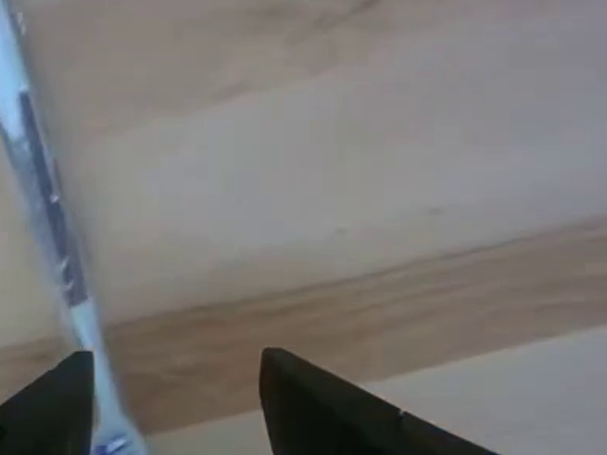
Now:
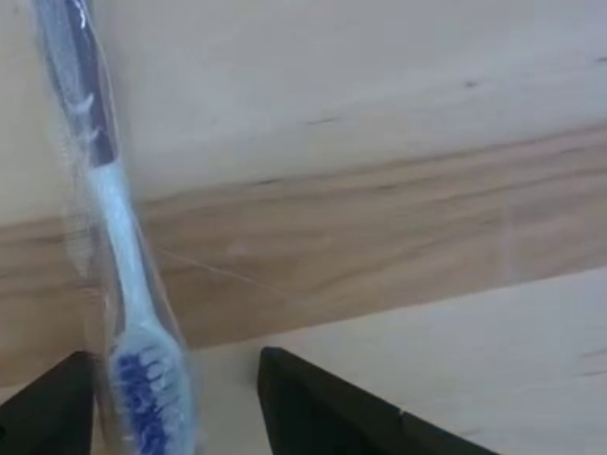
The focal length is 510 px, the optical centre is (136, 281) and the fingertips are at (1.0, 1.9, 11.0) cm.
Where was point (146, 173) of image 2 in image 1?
[113, 305]
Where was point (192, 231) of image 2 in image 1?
[144, 348]
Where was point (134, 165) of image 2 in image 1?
[99, 303]
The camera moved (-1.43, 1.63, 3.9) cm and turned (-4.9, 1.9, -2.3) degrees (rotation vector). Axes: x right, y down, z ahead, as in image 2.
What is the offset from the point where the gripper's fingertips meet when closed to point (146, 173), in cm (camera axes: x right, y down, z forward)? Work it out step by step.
Same point in image 1: (113, 305)
Lens distortion: small
With the camera's turn undone = (113, 305) rotated by (4.9, -1.9, 2.3) degrees = (96, 260)
Shift in y = 260 − 173 = 87 px
Pixels from centre = 260 − 281 = -21 px
Depth = (focal length × move down − pixels from centre × move ahead) ÷ shift = (510 × 1.63 − (-21) × 3.9) ÷ 87 = (831.3 − (-81.9)) ÷ 87 = 913.2 ÷ 87 = 10.5 cm
Right of the camera = (x − centre x) × depth ÷ focal length = (146 − 136) × 10.5 ÷ 510 = 0.2 cm
Down from the camera = (y − centre y) × depth ÷ focal length = (173 − 281) × 10.5 ÷ 510 = -2.2 cm
From the fingertips = (right, down, depth) − fingertips = (0.2, -2.2, 10.5) − (1.0, 1.9, 11.0) = (-0.8, -4.1, -0.5) cm
Between the fingers? no
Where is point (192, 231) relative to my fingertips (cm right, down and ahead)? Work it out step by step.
Same point in image 1: (144, 348)
Lens distortion: small
With the camera's turn undone = (144, 348) rotated by (4.9, -1.9, 2.3) degrees = (125, 304)
Shift in y = 304 − 231 = 73 px
Pixels from centre = 304 − 281 = 23 px
Depth = (focal length × move down − pixels from centre × move ahead) ÷ shift = (510 × 1.63 − 23 × 3.9) ÷ 73 = (831.3 − 89.7) ÷ 73 = 741.6 ÷ 73 = 10.2 cm
Right of the camera = (x − centre x) × depth ÷ focal length = (192 − 136) × 10.2 ÷ 510 = 1.1 cm
Down from the camera = (y − centre y) × depth ÷ focal length = (231 − 281) × 10.2 ÷ 510 = -1.0 cm
From the fingertips = (right, down, depth) − fingertips = (1.1, -1.0, 10.2) − (1.0, 1.9, 11.0) = (0.1, -2.9, -0.8) cm
Between the fingers? no
